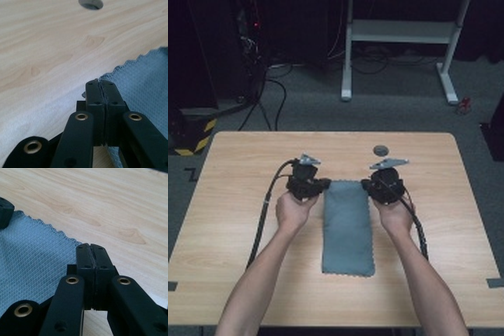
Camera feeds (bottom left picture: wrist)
**Question:** Please estimate how far the cloth at (23, 262) lies from pixel (49, 203). I need it in cm. Tell me briefly.
**Answer:** approx 16.5 cm

**Question:** Kindly provide the distance between pixel (131, 205) and pixel (125, 287). I need it in cm. Tell me briefly.
**Answer:** Looks like 21.1 cm.

**Question:** Depth of pixel (49, 203) minus depth of pixel (4, 288) (cm)? Tell me briefly.
**Answer:** Something like 12.9 cm.

**Question:** What's the depth of pixel (103, 311) in this frame (cm)? Tell me briefly.
**Answer:** 16.2 cm or so.

**Question:** Tell me: the cloth at (23, 262) or pixel (147, 309), which is nearer the camera? Answer in a sentence.
**Answer:** It looks like pixel (147, 309) is nearer.

